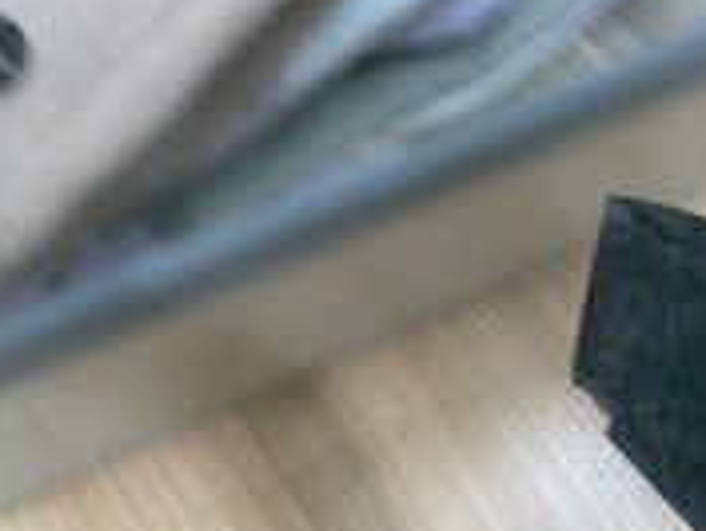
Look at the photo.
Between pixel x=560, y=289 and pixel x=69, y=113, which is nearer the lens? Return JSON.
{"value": "pixel x=69, y=113"}
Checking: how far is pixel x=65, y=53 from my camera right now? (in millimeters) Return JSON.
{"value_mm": 151}
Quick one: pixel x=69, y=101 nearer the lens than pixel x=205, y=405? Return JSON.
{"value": true}
